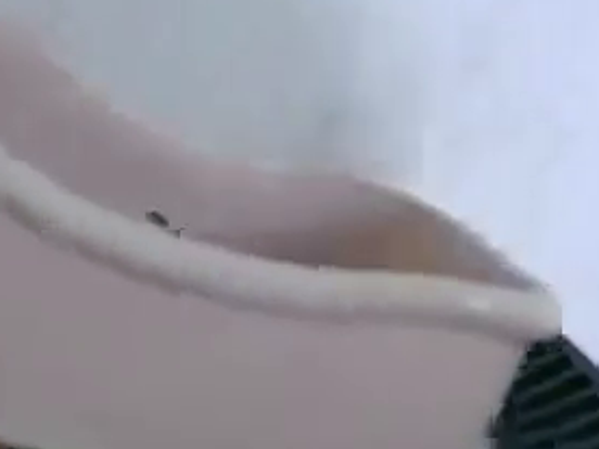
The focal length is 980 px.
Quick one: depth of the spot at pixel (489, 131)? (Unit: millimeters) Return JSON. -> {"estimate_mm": 172}
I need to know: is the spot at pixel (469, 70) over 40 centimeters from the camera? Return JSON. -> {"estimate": false}
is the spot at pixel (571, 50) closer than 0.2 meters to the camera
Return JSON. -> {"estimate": true}
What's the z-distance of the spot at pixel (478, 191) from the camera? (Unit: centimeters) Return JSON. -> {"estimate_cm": 17.3}
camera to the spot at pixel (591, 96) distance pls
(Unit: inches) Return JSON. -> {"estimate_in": 6.8}
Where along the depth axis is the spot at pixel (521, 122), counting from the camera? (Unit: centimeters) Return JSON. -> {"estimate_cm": 17.2}
